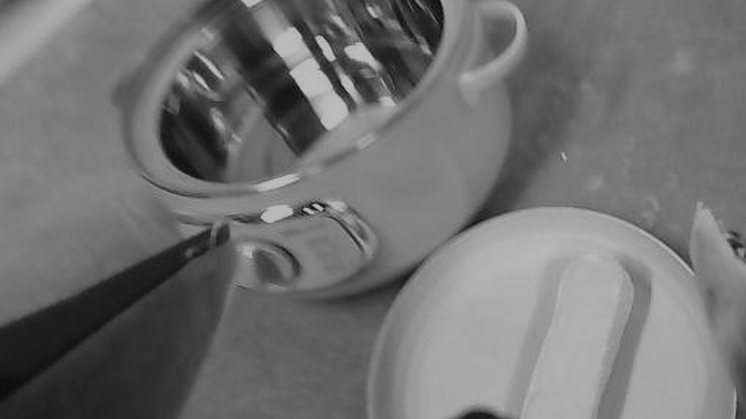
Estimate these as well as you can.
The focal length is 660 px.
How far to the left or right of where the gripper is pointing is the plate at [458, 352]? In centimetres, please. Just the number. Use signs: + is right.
-0.6
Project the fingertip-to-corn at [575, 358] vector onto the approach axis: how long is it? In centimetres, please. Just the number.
15.7
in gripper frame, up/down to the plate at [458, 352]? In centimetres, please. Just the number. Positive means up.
-20.5
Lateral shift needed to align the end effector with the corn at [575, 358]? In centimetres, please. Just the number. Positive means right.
5.5
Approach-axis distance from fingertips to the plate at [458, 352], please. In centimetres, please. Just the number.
20.3
